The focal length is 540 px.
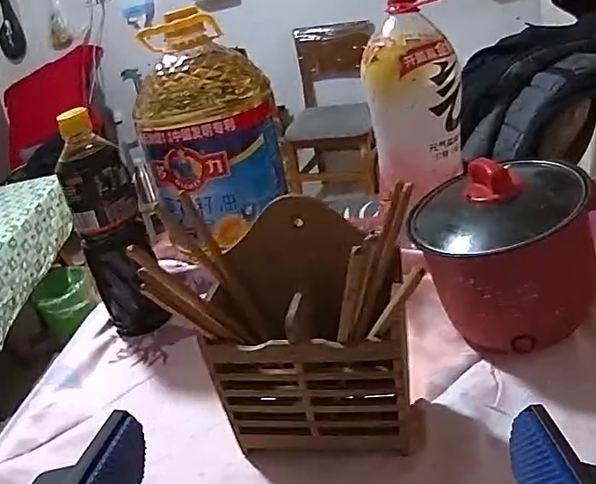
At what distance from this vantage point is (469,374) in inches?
18.15

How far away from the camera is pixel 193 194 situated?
0.610 m

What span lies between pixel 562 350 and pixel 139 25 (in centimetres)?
272.1

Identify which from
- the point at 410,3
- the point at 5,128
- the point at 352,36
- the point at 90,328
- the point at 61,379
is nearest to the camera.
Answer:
the point at 410,3

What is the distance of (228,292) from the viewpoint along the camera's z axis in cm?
41.5

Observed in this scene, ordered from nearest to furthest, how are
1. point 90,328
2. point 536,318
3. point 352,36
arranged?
point 536,318, point 90,328, point 352,36

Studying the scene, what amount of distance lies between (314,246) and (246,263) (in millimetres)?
55

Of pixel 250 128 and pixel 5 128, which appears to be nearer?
pixel 250 128

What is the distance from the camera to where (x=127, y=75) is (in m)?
2.771

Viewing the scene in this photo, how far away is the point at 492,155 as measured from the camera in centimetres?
101.3

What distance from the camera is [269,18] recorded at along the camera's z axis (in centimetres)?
247.5

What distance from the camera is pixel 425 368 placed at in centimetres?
48.0

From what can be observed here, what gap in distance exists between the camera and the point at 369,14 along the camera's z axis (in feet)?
7.749

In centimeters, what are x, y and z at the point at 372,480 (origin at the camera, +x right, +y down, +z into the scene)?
(5.6, 18.4, 38.6)

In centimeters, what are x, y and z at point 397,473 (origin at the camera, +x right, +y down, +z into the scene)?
(7.6, 17.8, 38.7)

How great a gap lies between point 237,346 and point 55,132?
103.05 inches

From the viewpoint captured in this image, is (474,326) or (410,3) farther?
(410,3)

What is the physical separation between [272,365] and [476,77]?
88.4 centimetres

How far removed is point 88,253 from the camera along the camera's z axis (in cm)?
58.2

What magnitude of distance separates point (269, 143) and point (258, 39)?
2.129 metres

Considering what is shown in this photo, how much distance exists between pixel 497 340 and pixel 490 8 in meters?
2.221

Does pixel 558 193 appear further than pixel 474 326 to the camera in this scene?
No

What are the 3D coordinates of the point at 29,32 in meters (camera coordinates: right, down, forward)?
(-1.584, -1.244, 2.737)
